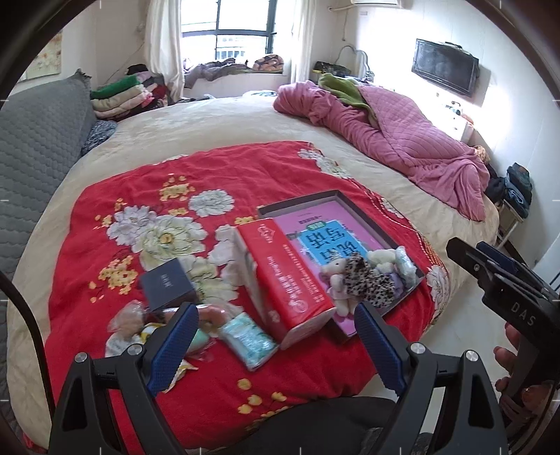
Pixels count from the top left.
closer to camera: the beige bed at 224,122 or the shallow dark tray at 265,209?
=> shallow dark tray
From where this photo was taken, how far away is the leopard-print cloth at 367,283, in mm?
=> 305
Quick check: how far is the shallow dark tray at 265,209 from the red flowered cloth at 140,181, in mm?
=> 405
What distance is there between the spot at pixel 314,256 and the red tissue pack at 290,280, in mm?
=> 145
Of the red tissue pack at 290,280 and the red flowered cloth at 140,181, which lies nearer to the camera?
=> red tissue pack
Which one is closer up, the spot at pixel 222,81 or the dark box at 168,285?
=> dark box at 168,285
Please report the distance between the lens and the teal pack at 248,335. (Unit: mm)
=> 267
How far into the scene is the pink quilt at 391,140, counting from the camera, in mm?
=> 766
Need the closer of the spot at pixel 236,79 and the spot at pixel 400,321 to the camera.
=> spot at pixel 400,321
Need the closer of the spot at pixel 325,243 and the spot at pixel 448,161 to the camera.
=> spot at pixel 325,243
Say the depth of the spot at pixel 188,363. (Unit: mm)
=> 246
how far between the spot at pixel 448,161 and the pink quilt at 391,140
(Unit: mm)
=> 279
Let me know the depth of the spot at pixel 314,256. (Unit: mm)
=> 404
